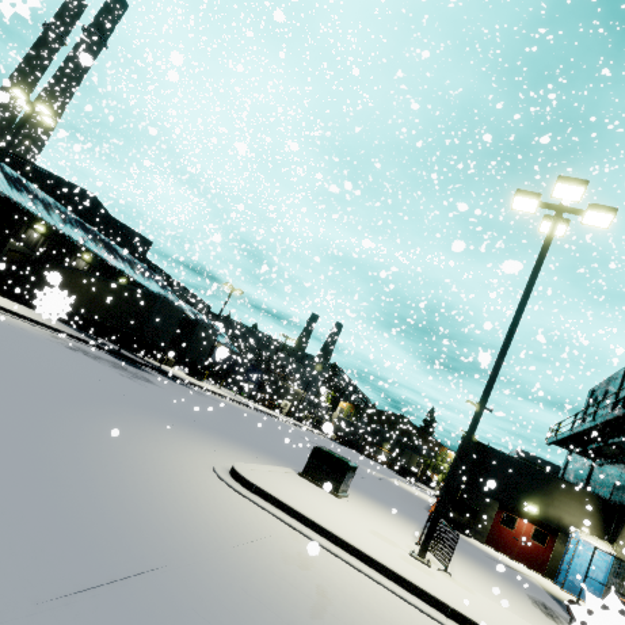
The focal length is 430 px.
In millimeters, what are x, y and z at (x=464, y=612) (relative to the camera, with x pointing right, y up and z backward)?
(2621, -5251, -7667)

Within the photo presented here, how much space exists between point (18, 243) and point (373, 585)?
3330cm

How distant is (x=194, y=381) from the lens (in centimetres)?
3726

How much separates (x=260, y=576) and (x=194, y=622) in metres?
1.86

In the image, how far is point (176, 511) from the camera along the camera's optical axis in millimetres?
6207

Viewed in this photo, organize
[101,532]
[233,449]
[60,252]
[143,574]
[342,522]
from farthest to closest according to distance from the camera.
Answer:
[60,252], [233,449], [342,522], [101,532], [143,574]

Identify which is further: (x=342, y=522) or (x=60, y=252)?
(x=60, y=252)

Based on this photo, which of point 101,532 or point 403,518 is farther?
point 403,518

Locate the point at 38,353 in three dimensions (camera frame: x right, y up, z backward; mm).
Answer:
(-8977, -1351, -13543)

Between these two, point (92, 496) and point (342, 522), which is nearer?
point (92, 496)

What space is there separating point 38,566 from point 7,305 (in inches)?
859

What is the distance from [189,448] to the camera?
10919 millimetres

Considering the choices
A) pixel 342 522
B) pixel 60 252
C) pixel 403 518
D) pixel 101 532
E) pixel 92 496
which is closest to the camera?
pixel 101 532

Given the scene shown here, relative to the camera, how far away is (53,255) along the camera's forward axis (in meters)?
34.9

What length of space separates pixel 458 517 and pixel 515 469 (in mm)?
4324

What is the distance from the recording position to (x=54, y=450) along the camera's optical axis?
6077mm

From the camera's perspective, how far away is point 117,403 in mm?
11930

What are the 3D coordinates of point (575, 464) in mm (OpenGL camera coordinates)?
(20854, -12228, -35990)

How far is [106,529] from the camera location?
4.59 metres

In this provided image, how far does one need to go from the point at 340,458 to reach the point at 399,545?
3.41 meters

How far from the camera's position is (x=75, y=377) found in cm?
1255

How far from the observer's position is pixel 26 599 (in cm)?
299

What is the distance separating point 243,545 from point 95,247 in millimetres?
32183
